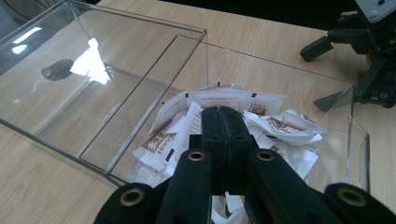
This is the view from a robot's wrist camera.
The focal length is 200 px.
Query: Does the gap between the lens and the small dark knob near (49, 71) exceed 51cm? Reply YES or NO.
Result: NO
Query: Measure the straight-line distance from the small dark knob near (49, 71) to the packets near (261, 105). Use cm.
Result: It comes to 26.0cm.
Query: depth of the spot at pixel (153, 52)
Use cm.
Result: It's 25.1cm away.
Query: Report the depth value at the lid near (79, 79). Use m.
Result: About 0.306m.
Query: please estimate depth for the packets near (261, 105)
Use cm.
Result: 20.6cm, roughly.
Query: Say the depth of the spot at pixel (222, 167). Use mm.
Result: Roughly 81mm from the viewpoint.
